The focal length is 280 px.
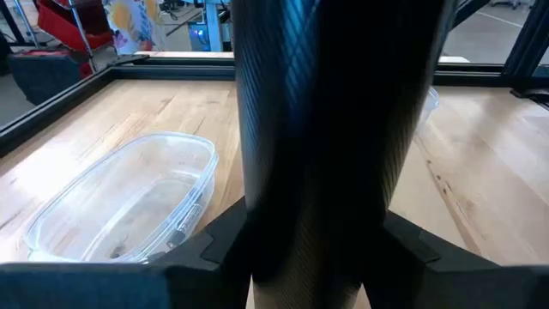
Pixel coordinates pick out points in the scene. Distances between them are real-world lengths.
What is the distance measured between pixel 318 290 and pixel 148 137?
26.6 cm

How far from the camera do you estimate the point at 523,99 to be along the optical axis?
44.0 cm

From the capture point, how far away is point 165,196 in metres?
0.269

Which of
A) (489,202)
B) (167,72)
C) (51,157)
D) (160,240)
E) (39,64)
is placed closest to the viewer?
(160,240)

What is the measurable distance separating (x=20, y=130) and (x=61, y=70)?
86.42 inches

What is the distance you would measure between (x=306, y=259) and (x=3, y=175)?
375 millimetres

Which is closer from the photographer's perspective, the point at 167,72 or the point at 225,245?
the point at 225,245

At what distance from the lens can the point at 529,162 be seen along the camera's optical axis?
30.9 cm

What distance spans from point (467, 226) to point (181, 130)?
1.100ft

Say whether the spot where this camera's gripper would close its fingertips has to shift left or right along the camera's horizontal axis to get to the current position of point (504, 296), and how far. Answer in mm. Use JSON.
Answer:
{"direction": "right", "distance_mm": 24}

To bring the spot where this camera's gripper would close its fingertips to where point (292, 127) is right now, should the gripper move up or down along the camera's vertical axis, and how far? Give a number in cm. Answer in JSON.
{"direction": "up", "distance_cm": 2.5}

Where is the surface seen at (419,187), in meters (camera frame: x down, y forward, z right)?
(0.031, 0.278, 0.143)

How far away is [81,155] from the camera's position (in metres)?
0.326

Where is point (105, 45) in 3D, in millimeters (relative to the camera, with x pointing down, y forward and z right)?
(-921, 2275, -1419)

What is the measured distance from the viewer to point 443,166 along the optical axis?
0.305m

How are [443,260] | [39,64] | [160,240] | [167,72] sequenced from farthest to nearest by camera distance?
[39,64]
[167,72]
[160,240]
[443,260]

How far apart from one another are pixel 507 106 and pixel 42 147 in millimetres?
650

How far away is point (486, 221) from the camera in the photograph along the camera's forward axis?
0.244 m

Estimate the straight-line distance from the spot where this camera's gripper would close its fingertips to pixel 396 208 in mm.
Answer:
181

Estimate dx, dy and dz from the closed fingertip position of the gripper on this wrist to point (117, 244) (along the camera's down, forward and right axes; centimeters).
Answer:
(5.3, 11.6, -14.0)

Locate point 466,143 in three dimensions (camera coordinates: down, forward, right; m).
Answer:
(-0.016, 0.338, 0.233)

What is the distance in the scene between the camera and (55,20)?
6.932ft

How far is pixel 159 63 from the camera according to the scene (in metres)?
0.556

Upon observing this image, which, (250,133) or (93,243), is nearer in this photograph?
(250,133)

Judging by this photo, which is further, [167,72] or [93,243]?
[167,72]

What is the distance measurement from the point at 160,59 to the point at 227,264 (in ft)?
1.906

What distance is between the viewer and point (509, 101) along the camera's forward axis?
1.417ft
